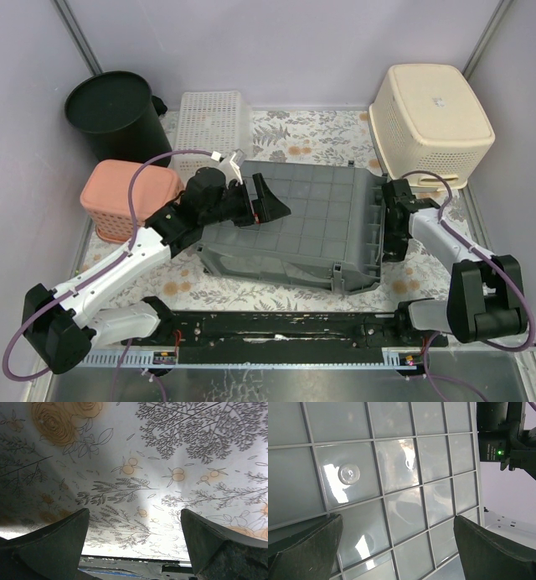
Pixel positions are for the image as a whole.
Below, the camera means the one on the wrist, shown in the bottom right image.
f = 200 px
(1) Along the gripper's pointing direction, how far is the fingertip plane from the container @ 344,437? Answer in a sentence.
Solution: Only counting the approach direction, the container @ 344,437 is forward of the fingertip plane by 6.3 centimeters.
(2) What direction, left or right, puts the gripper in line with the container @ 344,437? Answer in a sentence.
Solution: With respect to the fingers, the container @ 344,437 is located on the left.
